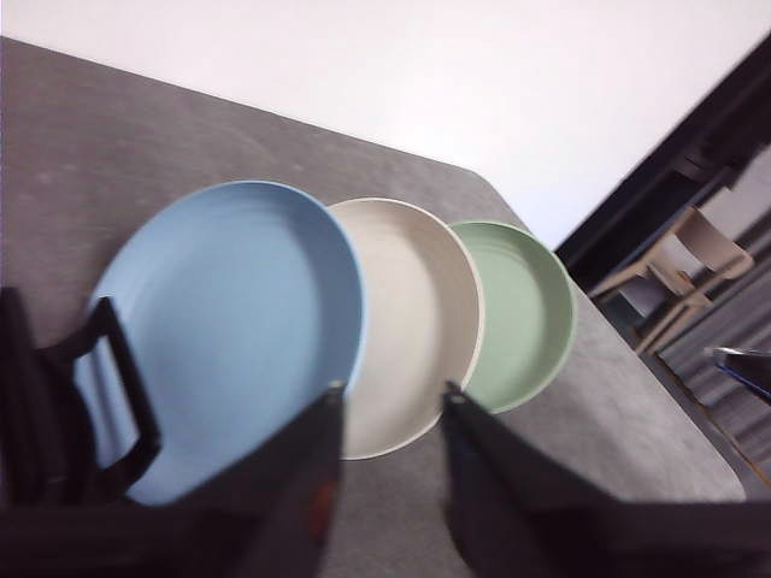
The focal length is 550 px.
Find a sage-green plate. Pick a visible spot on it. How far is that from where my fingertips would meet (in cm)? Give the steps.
Where the fingertips would meet: pixel (394, 400), depth ≈ 13.3 cm
Sage-green plate: pixel (525, 282), depth ≈ 53.9 cm
Forward = object depth − fingertip depth = 53.9 − 13.3 = 40.6 cm
Right of the fingertips ≈ 12.9 cm
Down from the fingertips ≈ -3.4 cm
Straight-line distance = √(forward² + right² + down²) = √(40.6² + 12.9² + (-3.4)²) = 42.7 cm
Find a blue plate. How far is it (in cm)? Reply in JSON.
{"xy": [236, 289], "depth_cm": 35.6}
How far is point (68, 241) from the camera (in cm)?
44.5
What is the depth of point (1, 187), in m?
0.45
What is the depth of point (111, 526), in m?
0.06
